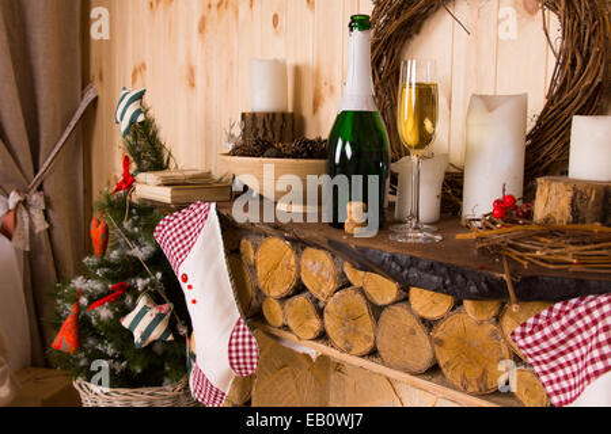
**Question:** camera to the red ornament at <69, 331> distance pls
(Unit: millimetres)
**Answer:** The depth is 1552 millimetres.

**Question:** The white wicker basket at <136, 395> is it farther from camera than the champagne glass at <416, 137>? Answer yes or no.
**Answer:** yes

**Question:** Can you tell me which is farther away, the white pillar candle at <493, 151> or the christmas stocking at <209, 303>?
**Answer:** The christmas stocking, it's more distant.

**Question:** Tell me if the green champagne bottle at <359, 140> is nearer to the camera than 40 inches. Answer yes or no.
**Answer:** no

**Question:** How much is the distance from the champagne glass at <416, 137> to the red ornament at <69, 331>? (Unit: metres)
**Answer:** Best guess: 0.758 metres.

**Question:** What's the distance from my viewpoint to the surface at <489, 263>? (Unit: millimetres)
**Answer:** It's roughly 1043 millimetres from the lens.

